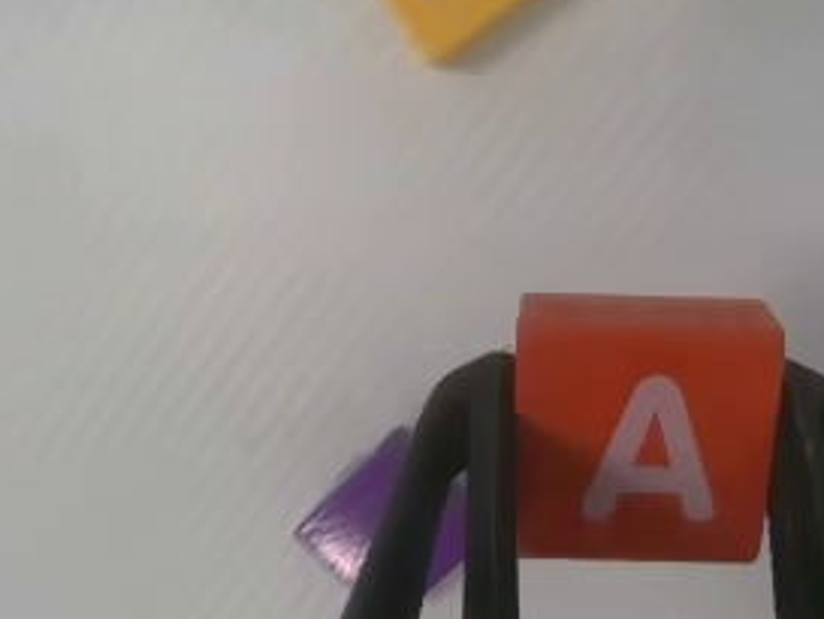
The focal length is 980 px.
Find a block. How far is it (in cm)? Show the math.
Pixel: (647, 466)
Edges: (646, 561), (653, 298)
Size in pixels = sqrt((653 - 646)^2 + (561 - 298)^2) = 263 px
Real size ≈ 3.2 cm
Depth = focal length * real size / size in pixels = 980 * 3.2 / 263 = 11.9 cm
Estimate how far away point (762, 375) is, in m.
0.111
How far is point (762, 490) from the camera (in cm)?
11.6
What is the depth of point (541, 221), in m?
0.204
